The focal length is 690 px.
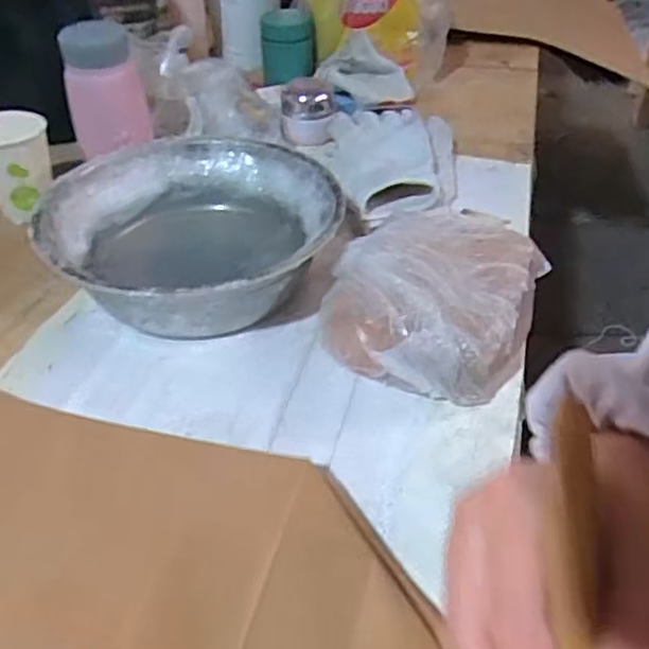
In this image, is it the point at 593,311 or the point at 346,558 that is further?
the point at 593,311

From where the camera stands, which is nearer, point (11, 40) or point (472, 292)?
point (472, 292)

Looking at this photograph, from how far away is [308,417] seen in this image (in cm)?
46.2

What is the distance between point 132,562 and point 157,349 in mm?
195

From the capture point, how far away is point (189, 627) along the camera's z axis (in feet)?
1.03

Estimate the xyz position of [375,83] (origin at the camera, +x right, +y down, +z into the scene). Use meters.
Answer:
(0.062, -0.291, 0.835)

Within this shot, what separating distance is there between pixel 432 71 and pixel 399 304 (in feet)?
1.76

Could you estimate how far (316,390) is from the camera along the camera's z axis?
0.48m

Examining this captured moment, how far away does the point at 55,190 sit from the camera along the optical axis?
558 millimetres

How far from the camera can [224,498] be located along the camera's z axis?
1.260ft

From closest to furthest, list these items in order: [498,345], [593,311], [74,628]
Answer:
[74,628], [498,345], [593,311]

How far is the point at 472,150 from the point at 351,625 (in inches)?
22.57

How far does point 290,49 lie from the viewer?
840 millimetres

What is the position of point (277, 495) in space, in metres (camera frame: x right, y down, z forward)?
(-0.026, 0.094, 0.382)

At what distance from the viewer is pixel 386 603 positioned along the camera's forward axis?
1.053 feet

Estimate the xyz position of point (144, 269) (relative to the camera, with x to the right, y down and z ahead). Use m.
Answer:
(-0.141, -0.043, 0.544)

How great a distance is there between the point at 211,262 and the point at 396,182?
18.3cm

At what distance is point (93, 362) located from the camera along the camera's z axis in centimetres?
50.6

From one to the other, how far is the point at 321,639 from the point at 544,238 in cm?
166.9

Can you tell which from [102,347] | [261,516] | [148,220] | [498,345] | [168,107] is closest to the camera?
[261,516]

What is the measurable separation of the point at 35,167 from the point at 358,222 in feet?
0.97

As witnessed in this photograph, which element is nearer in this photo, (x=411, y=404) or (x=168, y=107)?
(x=411, y=404)

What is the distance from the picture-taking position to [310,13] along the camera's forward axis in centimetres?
80.7
